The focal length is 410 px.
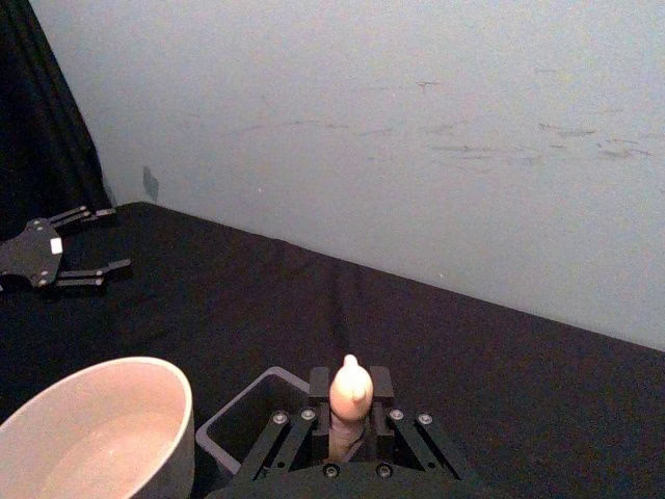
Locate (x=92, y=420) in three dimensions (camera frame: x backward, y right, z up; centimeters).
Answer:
(-30.7, -18.0, -12.9)

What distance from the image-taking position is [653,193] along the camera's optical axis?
303 mm

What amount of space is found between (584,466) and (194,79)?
615 millimetres

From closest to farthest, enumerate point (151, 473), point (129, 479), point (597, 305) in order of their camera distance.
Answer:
point (151, 473)
point (129, 479)
point (597, 305)

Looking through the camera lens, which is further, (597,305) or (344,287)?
(344,287)

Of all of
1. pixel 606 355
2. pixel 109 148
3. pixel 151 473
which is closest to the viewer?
pixel 151 473

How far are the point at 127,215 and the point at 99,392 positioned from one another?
0.57 metres

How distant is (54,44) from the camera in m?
0.80

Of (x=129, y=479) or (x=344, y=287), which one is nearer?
(x=129, y=479)

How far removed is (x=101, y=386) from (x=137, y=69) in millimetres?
548

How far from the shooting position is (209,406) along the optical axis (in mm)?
361

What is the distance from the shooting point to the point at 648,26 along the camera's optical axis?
0.27m

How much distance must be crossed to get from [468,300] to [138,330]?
369 mm

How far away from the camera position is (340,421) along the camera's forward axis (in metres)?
0.15

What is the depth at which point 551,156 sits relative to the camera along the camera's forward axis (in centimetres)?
33.6

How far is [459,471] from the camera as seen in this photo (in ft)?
0.37

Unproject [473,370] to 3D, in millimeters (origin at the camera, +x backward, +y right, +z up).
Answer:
(-349, 122, -103)

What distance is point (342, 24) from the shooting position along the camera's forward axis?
400 millimetres

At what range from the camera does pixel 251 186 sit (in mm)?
608

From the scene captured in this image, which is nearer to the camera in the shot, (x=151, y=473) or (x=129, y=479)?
(x=151, y=473)

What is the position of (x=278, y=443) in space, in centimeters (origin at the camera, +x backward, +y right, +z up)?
(-12.6, -1.6, -6.0)

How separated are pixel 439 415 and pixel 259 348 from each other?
18.4 cm

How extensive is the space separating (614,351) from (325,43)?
0.40m
